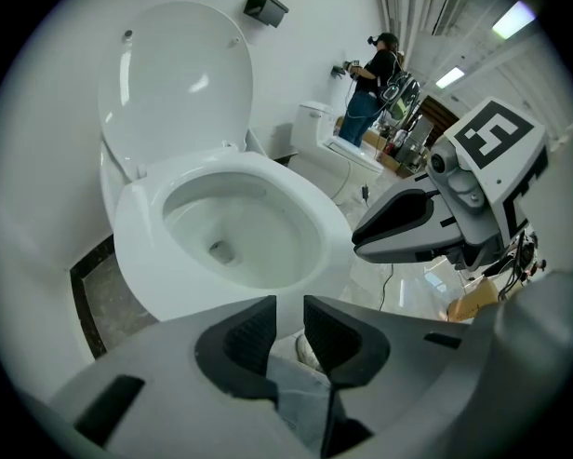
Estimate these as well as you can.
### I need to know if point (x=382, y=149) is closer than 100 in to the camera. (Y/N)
Y

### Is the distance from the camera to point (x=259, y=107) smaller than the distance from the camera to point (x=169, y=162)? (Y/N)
N

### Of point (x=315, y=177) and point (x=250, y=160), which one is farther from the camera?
Point (x=315, y=177)

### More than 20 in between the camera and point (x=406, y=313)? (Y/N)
Y

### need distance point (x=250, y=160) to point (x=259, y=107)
About 28.5 in

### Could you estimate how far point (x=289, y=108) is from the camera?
About 36.2 in

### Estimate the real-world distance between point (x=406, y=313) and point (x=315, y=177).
About 45.9 in

